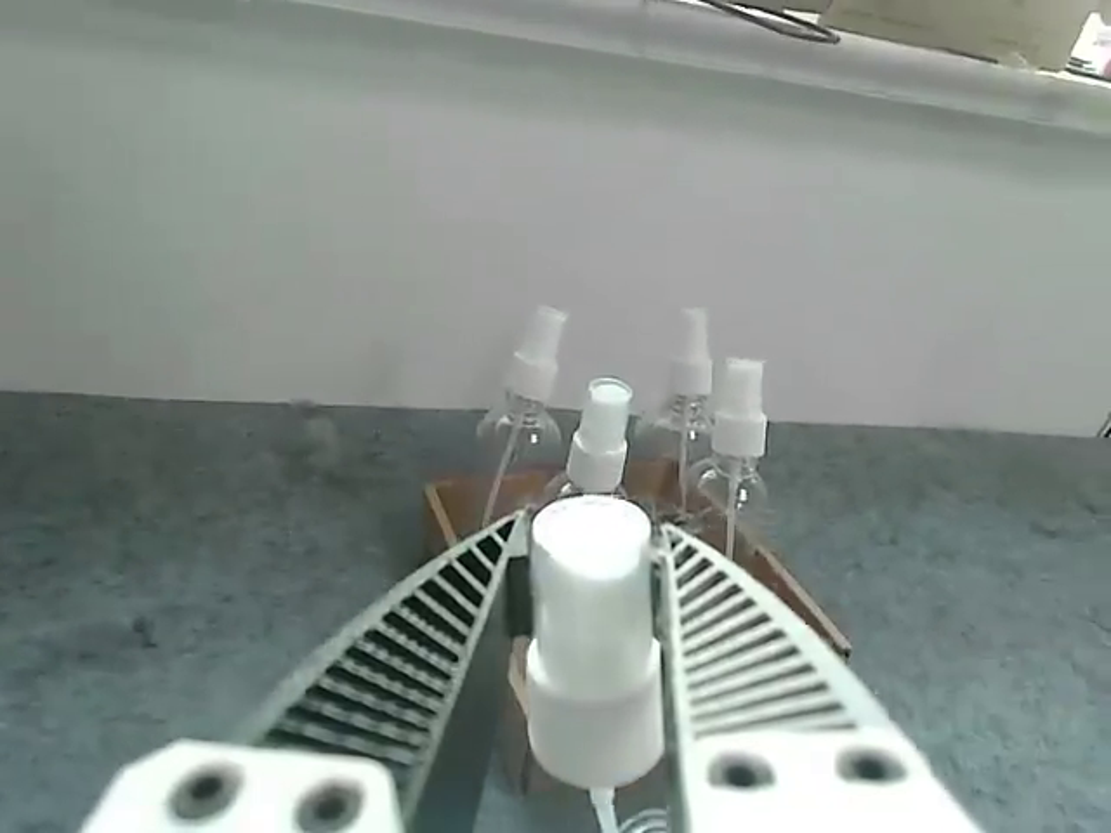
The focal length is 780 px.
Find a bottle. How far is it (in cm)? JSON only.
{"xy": [518, 432], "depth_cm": 35.7}
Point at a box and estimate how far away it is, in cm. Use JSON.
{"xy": [448, 498], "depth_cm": 39.8}
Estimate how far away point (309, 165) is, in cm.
44.0
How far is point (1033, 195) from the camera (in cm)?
52.8
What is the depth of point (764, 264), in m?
0.52
